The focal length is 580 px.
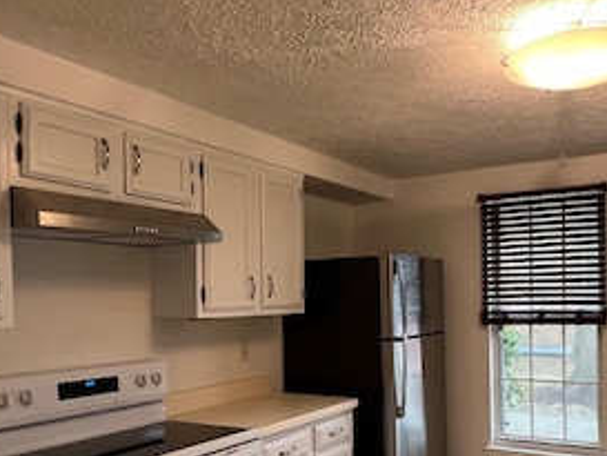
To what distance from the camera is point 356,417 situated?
3.17 metres

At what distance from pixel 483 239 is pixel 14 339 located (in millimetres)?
2624

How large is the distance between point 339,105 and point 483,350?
76.0 inches

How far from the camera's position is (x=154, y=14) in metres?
1.96

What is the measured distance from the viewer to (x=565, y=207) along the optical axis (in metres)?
3.38

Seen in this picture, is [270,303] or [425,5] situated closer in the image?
[425,5]

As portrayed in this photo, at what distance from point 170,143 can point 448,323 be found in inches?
83.8

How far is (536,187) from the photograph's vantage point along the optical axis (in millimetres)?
3510

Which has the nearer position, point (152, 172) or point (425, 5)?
point (425, 5)

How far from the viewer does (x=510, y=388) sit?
11.6 feet

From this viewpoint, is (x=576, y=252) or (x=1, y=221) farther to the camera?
(x=576, y=252)

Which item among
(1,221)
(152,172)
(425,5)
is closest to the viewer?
(425,5)

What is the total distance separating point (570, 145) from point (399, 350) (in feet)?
5.01

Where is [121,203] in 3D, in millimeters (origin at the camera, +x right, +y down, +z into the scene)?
(-675, -65, 2464)

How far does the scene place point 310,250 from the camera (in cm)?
400

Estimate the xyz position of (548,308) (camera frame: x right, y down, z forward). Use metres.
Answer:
(1.56, 0.51, 3.38)

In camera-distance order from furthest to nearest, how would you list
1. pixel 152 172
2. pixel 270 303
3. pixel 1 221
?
pixel 270 303 → pixel 152 172 → pixel 1 221

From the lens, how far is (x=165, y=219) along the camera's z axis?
2.51 m

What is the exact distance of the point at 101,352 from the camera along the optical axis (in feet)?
8.84

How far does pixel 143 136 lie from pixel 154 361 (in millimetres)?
1013

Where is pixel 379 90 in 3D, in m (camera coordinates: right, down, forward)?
(0.34, -0.55, 2.47)

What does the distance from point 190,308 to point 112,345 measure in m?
0.37

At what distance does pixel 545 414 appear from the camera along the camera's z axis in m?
3.38
